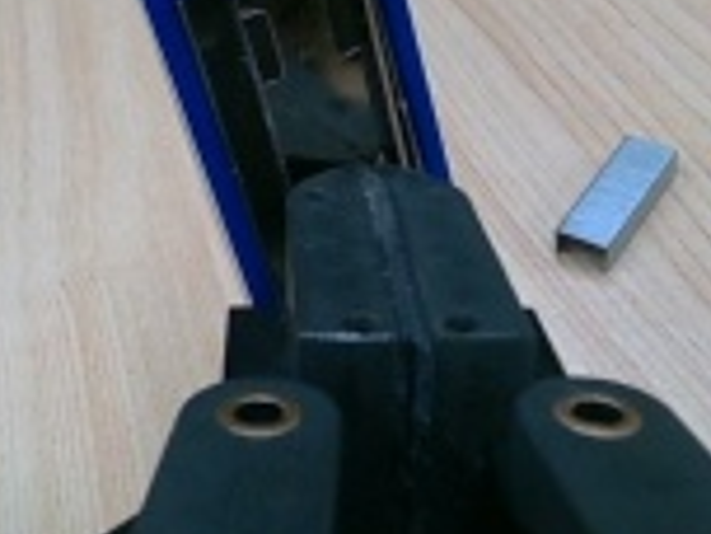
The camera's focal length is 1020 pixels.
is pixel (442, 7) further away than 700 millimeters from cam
no
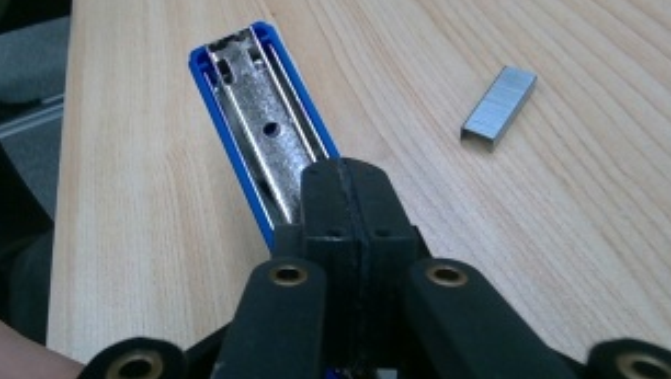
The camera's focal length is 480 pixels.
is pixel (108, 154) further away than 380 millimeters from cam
no
